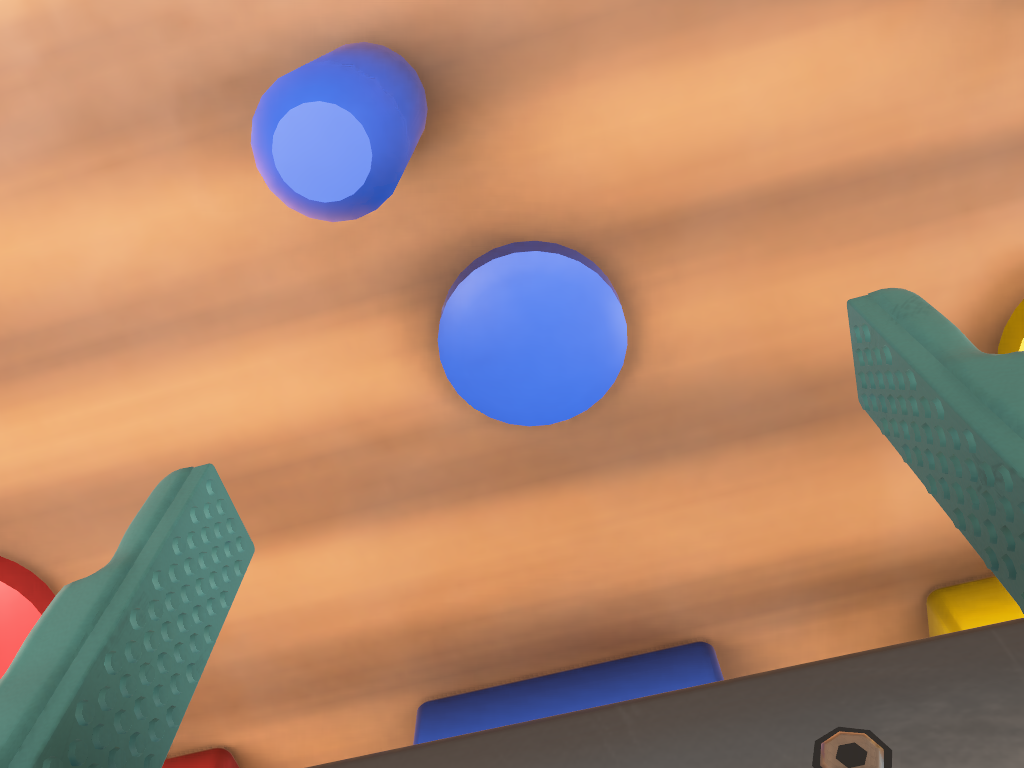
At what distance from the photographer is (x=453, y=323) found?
199mm

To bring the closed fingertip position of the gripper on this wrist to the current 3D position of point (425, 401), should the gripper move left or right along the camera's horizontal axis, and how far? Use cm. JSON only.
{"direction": "left", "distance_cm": 2.5}

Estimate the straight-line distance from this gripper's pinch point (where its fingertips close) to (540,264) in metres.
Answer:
0.05

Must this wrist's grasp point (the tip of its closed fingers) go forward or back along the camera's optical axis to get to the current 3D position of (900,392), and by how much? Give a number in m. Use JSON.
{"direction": "back", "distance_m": 0.027}

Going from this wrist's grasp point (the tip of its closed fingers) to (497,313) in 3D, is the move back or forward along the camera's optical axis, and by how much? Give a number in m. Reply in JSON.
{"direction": "forward", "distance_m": 0.045}

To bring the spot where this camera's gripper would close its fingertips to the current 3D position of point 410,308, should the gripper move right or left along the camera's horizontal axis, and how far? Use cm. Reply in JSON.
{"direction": "left", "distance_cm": 2.7}

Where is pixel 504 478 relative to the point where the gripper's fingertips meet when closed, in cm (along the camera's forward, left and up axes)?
(7.5, 0.5, -1.6)

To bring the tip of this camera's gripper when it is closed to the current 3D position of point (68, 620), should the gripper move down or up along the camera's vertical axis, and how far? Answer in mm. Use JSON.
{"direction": "down", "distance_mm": 24}

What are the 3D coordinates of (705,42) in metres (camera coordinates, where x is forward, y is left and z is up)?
(0.182, -0.040, 0.071)

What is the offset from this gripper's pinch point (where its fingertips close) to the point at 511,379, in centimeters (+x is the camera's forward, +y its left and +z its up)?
(5.2, 0.3, 0.9)

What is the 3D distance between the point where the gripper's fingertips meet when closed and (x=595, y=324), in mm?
53

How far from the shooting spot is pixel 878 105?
18.8 centimetres

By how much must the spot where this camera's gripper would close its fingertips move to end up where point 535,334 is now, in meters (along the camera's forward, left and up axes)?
(0.047, -0.002, 0.020)

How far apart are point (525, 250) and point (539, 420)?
4.2cm

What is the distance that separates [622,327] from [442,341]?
0.136 feet

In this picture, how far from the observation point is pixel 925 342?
0.400 ft

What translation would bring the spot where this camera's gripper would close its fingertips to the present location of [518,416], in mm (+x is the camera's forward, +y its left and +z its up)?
(57, 2, 1)

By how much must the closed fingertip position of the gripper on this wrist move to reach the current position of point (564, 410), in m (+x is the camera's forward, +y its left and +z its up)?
(0.056, -0.009, 0.002)

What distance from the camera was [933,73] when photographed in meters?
0.18

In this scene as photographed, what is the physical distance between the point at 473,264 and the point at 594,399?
0.04 m
